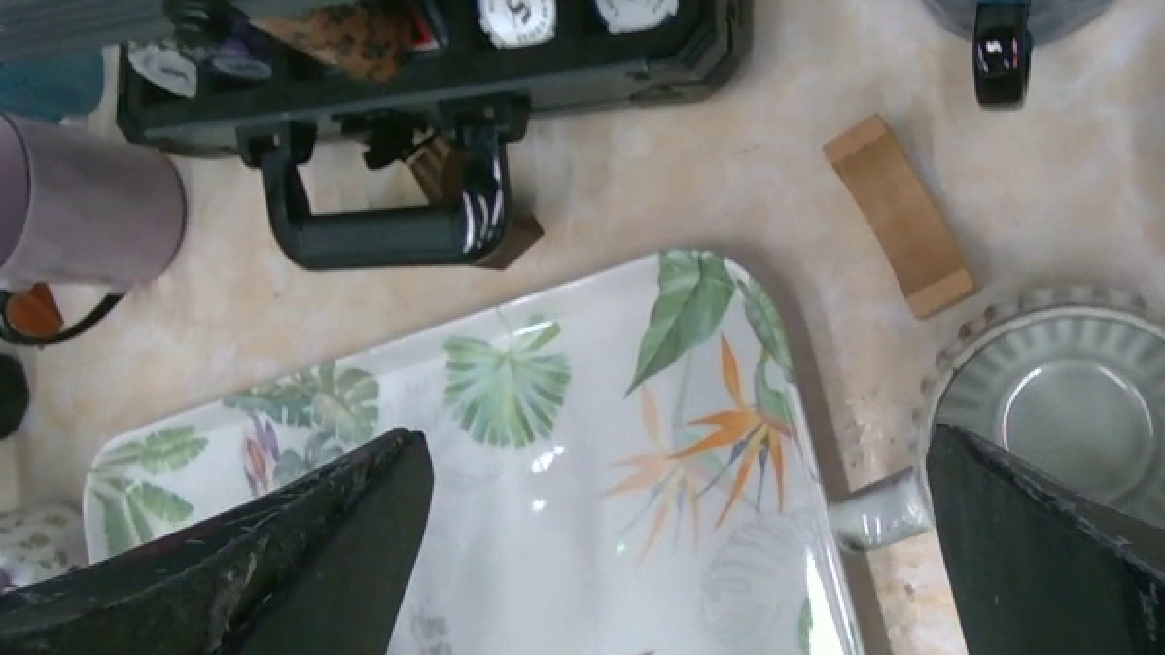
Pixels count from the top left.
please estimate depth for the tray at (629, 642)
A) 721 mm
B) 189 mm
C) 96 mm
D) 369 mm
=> D
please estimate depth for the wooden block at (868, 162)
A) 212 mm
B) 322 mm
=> B
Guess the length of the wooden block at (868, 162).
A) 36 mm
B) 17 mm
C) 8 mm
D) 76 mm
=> D
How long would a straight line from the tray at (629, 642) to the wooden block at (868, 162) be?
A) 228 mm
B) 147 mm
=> A
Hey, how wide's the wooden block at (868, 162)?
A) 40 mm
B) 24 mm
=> B
